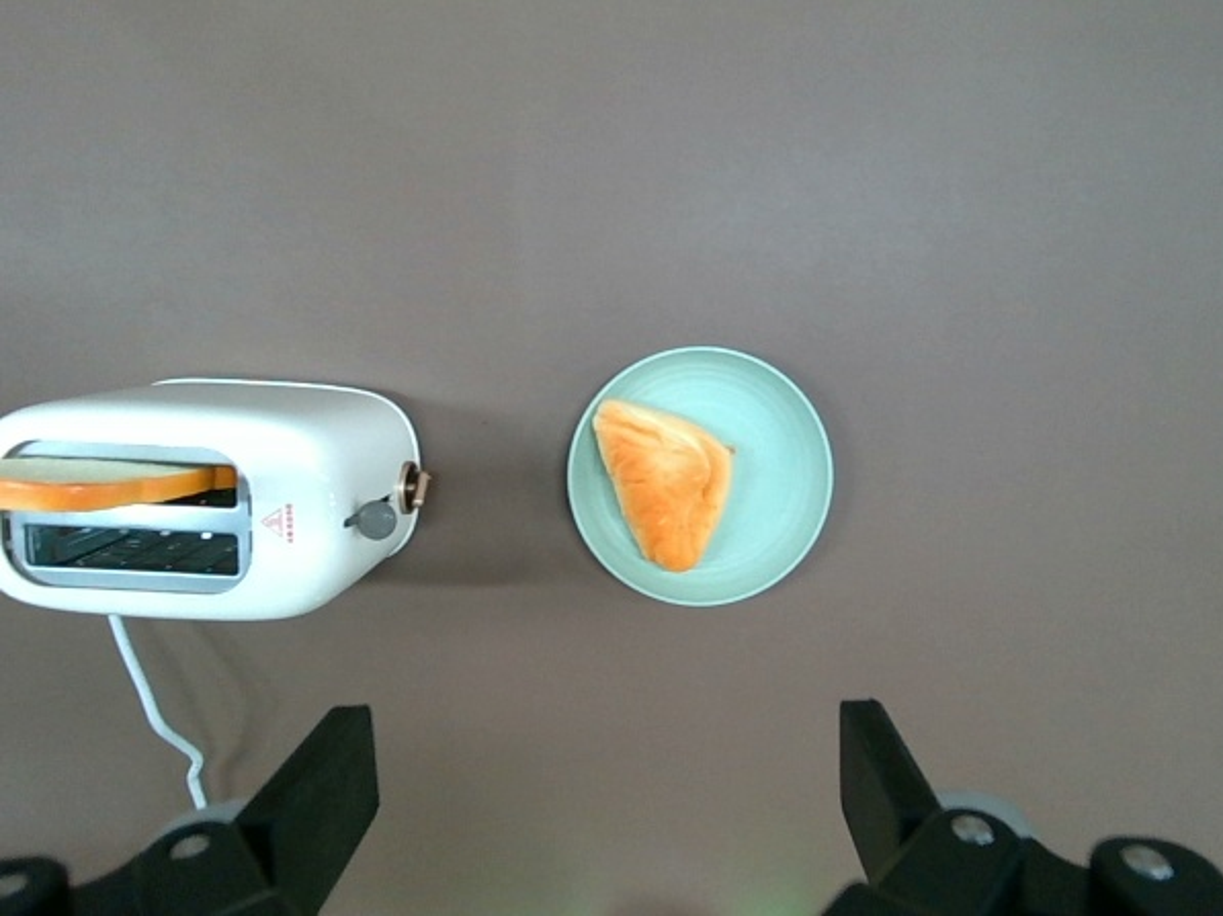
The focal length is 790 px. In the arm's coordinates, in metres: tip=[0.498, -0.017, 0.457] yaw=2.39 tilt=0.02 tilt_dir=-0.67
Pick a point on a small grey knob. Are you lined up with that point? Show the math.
Small grey knob: pixel (373, 519)
Where the gripper would land: (667, 422)
Offset right in the image ~ -0.180 m
Offset up in the image ~ -0.045 m
Image right, in the arm's axes = (cos(yaw), sin(yaw)) = (cos(2.39), sin(2.39)) = (-0.731, 0.683)
Image up, in the arm's axes = (-sin(yaw), cos(yaw)) = (-0.683, -0.731)
Move = offset right * image right + offset up * image up = -0.180 * (-0.731, 0.683) + (-0.045) * (-0.683, -0.731) = (0.162, -0.090) m
Target = tip + move = (0.498, -0.017) + (0.162, -0.090) = (0.660, -0.107) m
Distance to move = sqrt(0.162**2 + (-0.090)**2) = 0.185 m
Lined up (within 0.02 m)? 0.185 >= 0.02, so no
